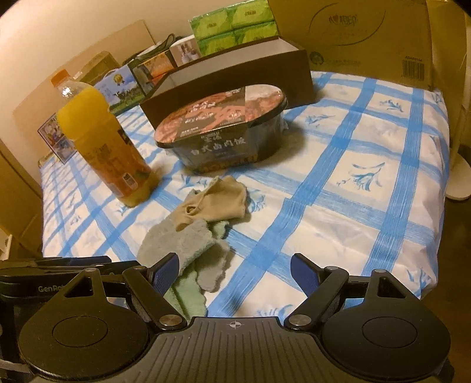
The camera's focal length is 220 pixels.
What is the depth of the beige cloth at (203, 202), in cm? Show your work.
True span ≈ 9.4 cm
Opposite edges: (176, 208), (246, 193)
Span in the image = √((246 − 176)² + (208 − 193)²) = 72 px
Distance from the camera = focal length × true span ÷ span in the image = 220 × 9.4 ÷ 72 = 28.7 cm
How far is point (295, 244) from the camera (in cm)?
22.7
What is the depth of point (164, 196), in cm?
35.9
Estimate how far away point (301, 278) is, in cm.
11.3
